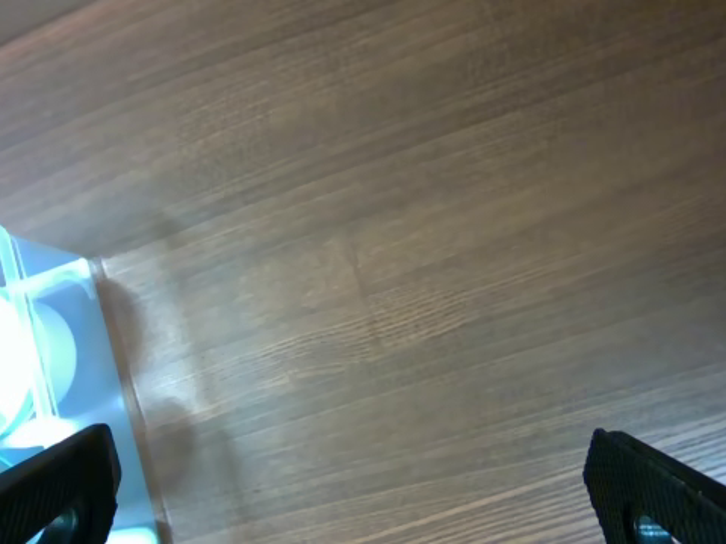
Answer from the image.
- left or right from the fingertips to the container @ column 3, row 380: left
- gripper advance to level with the container: 24 centimetres
